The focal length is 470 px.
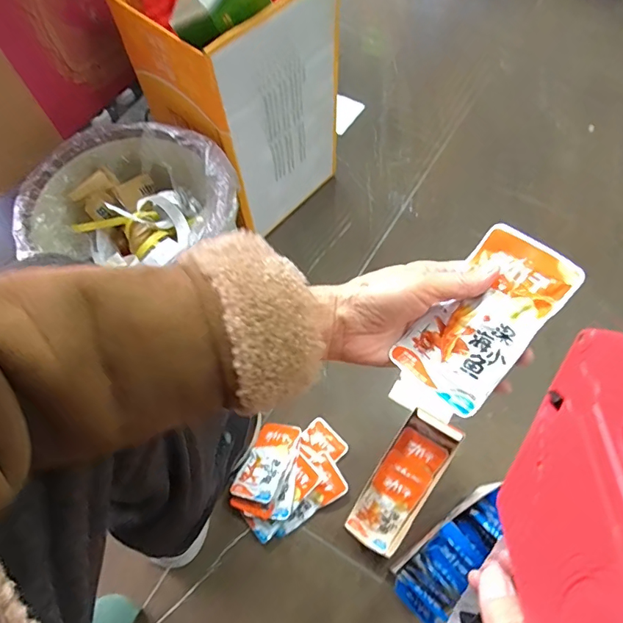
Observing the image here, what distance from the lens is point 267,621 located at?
25.09 inches

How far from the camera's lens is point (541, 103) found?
0.987m

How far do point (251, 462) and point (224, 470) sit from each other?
47 mm

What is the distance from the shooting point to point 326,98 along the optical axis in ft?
2.459

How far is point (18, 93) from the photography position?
0.723m

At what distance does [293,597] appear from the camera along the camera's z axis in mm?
648

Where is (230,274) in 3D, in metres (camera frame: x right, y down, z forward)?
(-0.049, -0.022, 0.281)

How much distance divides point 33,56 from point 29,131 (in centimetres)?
20.1

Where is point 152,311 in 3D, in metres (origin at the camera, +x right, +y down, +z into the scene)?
(-0.093, 0.000, 0.272)

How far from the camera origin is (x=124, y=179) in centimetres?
70.0

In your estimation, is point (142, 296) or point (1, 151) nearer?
point (142, 296)

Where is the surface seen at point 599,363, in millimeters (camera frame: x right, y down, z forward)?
(130, 23, 210)

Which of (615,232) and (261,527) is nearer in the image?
(261,527)

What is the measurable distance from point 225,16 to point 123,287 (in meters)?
0.435

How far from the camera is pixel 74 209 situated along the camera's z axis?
67.3 cm

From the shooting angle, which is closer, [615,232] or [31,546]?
[31,546]

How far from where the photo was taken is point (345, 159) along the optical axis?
3.136 feet

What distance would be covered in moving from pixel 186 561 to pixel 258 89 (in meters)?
0.663

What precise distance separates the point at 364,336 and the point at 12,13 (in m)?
0.628

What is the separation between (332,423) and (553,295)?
506 millimetres

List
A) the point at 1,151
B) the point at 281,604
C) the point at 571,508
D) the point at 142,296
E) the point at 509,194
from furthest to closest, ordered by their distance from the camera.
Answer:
the point at 509,194 > the point at 1,151 > the point at 281,604 > the point at 142,296 > the point at 571,508

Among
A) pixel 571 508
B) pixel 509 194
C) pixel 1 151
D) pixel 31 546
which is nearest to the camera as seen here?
pixel 571 508

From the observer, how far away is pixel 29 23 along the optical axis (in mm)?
600
